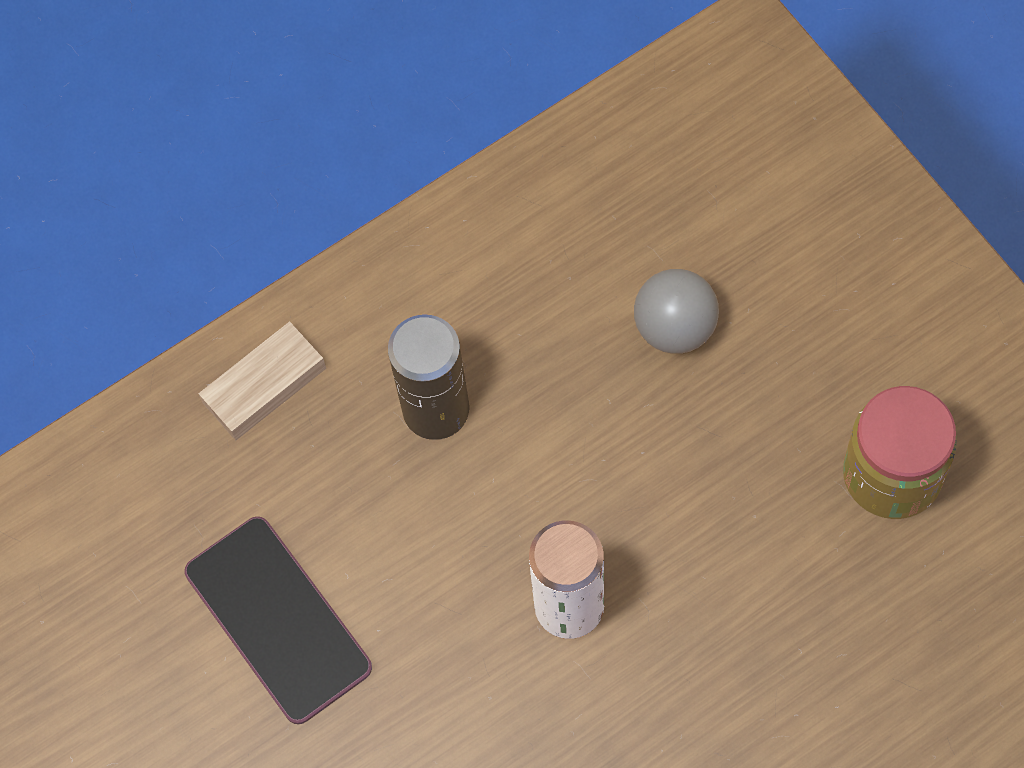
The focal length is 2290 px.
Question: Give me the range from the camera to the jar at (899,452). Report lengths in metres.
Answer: 1.68

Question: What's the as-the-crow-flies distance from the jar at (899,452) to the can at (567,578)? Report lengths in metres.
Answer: 0.27

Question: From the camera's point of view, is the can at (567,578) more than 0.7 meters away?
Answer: yes

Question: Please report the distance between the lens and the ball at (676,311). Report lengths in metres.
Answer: 1.77

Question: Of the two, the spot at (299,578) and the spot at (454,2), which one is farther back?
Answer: spot at (454,2)

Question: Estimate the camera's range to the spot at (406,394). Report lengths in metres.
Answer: 1.72

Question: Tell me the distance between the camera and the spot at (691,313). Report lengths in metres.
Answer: 1.77

